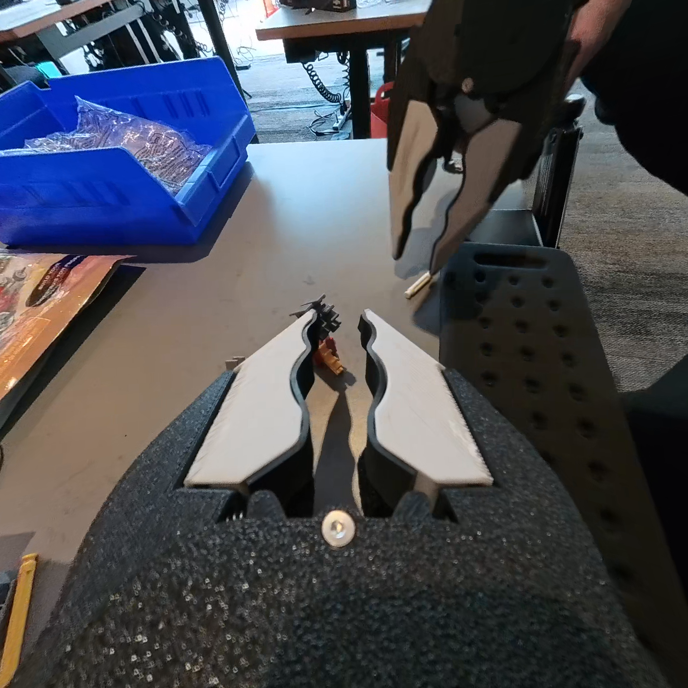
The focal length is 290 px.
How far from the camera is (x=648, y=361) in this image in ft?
3.010

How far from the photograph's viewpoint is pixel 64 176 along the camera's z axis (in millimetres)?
254

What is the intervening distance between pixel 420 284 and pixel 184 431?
212 millimetres

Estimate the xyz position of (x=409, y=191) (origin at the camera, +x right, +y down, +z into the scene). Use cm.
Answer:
(4.7, -10.9, 20.6)

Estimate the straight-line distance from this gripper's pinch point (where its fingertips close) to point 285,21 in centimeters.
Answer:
157.4

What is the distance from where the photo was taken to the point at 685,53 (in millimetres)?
175

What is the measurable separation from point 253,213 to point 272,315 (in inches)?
6.33

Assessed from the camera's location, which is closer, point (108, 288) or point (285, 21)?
point (108, 288)

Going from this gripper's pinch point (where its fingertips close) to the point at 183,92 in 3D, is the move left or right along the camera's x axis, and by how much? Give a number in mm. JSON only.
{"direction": "left", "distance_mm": 199}

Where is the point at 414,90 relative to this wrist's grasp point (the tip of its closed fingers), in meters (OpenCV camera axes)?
(0.043, -0.142, 0.027)

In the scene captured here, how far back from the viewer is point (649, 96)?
19.6 centimetres

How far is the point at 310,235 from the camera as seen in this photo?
0.303 m

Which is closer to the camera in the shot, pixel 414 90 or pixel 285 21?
pixel 414 90

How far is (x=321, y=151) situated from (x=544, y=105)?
0.313 meters

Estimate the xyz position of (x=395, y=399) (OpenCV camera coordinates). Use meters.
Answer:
(0.015, 0.016, 0.083)

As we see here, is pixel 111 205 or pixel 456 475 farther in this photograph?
pixel 111 205

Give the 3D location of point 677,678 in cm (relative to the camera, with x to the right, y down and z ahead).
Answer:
(12.3, 12.4, 10.6)

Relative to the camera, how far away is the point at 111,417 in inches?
8.47

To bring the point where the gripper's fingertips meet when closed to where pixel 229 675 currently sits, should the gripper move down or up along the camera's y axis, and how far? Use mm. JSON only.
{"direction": "down", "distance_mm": 58}

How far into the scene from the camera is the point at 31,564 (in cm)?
16.4

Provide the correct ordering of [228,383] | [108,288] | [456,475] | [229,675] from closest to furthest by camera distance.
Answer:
[229,675] → [456,475] → [228,383] → [108,288]

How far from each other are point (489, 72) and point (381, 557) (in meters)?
0.221

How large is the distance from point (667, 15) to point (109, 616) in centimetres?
34.7

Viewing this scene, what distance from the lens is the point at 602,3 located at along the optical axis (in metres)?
0.156

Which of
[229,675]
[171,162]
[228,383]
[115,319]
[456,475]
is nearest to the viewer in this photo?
[229,675]

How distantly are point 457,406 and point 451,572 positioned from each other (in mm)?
43

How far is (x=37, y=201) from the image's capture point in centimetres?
28.6
